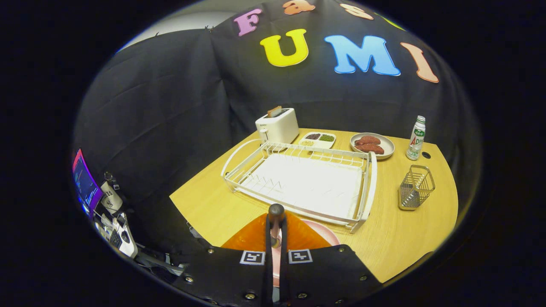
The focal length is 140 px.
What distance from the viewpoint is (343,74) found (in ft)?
1.74

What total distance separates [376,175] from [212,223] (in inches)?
17.15

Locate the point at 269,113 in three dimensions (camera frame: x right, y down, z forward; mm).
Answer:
(-32, -237, 606)

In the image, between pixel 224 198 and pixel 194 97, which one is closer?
pixel 224 198

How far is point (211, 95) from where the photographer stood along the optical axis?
2.810ft

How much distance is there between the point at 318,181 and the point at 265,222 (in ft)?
1.06

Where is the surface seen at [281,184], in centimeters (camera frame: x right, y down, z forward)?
(1.5, 9.2, 42.9)

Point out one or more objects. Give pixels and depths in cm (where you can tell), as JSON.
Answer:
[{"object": "wire basket", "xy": [416, 187]}, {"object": "spoon", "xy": [276, 221], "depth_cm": 11.4}, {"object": "pink plate", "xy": [322, 232]}, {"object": "tabletop", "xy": [409, 238]}, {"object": "dish rack", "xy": [299, 183], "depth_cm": 41.6}, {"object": "divided tray", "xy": [317, 140], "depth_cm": 64.3}]

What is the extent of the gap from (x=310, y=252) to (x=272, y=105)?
0.91 m

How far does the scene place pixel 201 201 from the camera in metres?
0.42

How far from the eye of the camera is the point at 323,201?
0.34 meters

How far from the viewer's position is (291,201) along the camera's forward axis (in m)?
0.36

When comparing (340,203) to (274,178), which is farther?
(274,178)

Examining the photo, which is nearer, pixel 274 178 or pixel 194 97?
pixel 274 178

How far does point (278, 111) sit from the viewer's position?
0.64 m

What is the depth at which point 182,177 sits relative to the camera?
82.9 centimetres

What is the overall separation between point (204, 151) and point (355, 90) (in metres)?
1.07

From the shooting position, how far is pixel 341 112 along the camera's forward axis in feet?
2.19
